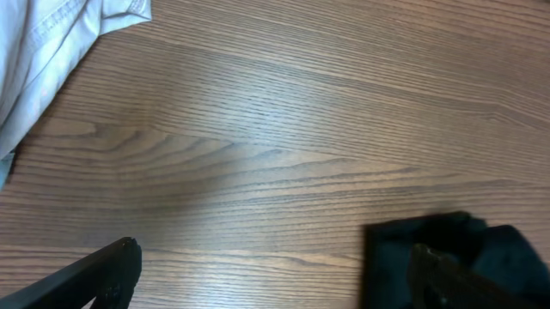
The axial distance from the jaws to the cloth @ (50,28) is 0.15 m.
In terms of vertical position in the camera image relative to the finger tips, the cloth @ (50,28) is further up.
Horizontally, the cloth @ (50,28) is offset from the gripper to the left.
